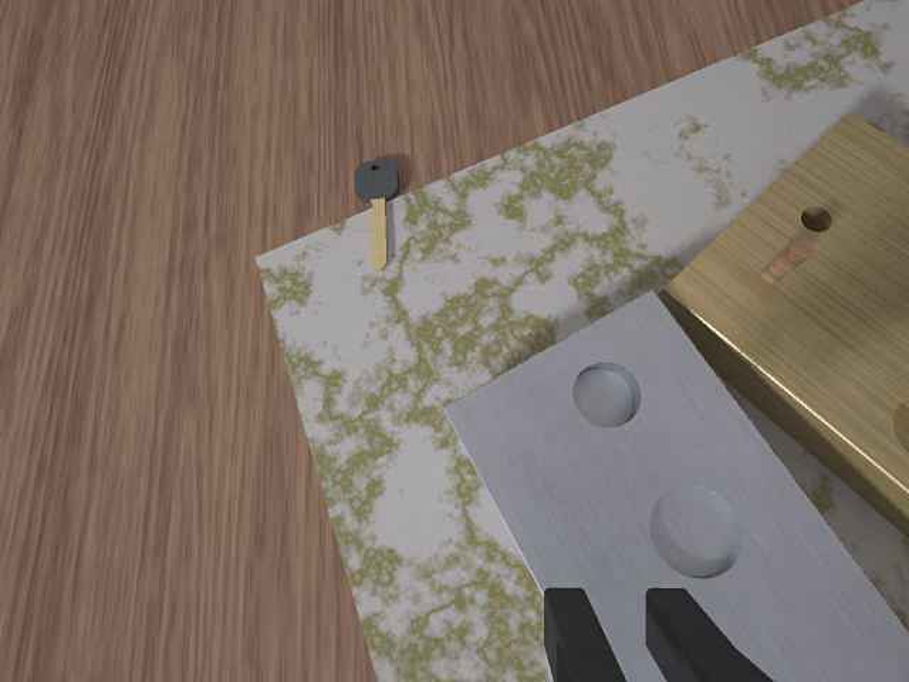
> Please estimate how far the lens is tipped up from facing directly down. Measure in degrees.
17 degrees
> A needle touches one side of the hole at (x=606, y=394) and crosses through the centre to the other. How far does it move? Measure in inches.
0.8 inches
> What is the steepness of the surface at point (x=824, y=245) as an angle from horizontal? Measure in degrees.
0 degrees
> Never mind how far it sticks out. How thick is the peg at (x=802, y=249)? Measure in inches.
0.2 inches
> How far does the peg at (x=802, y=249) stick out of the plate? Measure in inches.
0.7 inches
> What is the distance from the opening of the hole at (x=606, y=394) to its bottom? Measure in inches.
0.4 inches
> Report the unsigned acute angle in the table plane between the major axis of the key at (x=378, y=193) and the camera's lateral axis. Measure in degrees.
86 degrees
